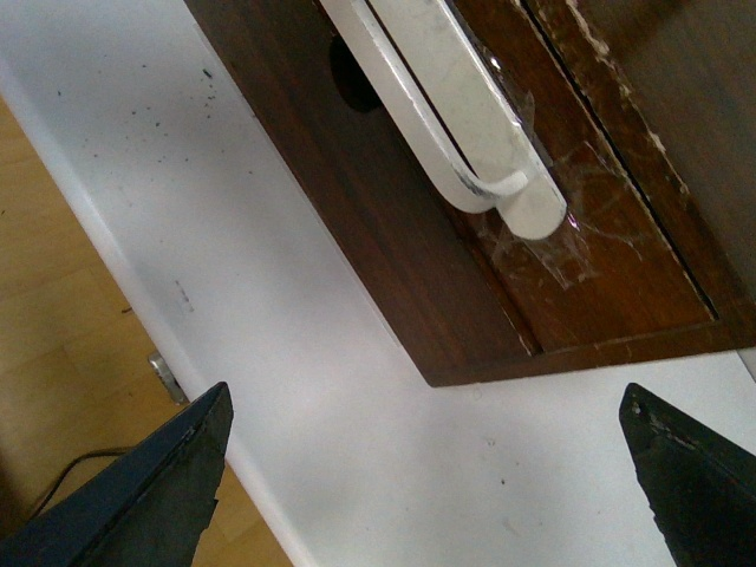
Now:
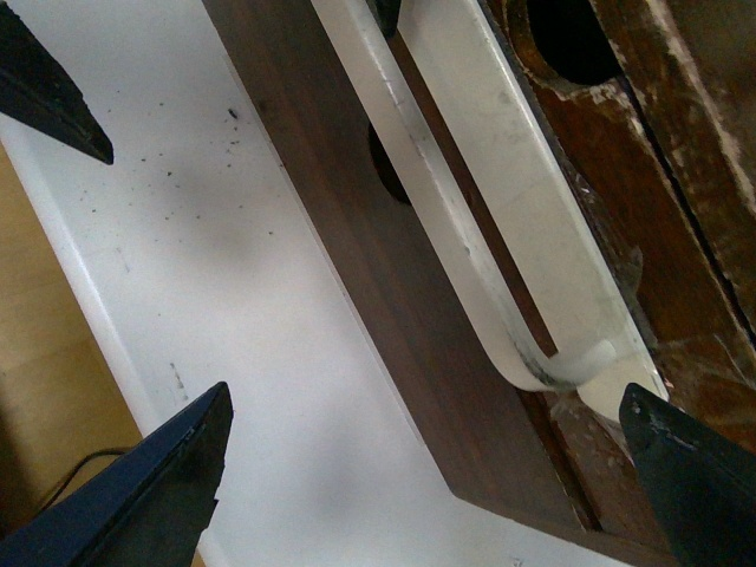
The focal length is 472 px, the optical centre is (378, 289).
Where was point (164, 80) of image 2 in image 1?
[144, 46]
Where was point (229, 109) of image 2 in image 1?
[204, 69]
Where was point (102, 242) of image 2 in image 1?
[105, 182]
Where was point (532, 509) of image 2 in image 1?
[490, 358]
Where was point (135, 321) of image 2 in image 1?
[141, 247]
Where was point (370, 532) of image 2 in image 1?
[361, 418]
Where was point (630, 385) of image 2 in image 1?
on the gripper
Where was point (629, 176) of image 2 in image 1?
[516, 38]
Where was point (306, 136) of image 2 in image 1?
[275, 79]
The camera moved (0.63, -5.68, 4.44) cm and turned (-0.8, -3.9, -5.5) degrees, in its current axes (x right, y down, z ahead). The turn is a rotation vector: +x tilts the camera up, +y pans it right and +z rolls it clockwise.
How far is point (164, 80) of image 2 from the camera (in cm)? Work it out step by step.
Match in image 1: (144, 46)
Lens distortion: small
Without the rotation = (144, 46) rotated by (0.8, 3.9, 5.5) degrees = (205, 25)
Disparity in y = 25 − 80 = -55 px
Pixels from centre = 25 − 289 = -264 px
Depth = (focal length × move down − pixels from centre × move ahead) ÷ disparity = (472 × (-5.68) − (-264) × 4.44) ÷ (-55) = (-2680.96 − (-1172.16)) ÷ (-55) = -1508.8 ÷ (-55) = 27.4 cm
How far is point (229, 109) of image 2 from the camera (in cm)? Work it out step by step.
Match in image 1: (204, 69)
Lens distortion: small
Without the rotation = (204, 69) rotated by (0.8, 3.9, 5.5) degrees = (260, 52)
Disparity in y = 52 − 109 = -57 px
Pixels from centre = 52 − 289 = -237 px
Depth = (focal length × move down − pixels from centre × move ahead) ÷ disparity = (472 × (-5.68) − (-237) × 4.44) ÷ (-57) = (-2680.96 − (-1052.28)) ÷ (-57) = -1628.68 ÷ (-57) = 28.6 cm
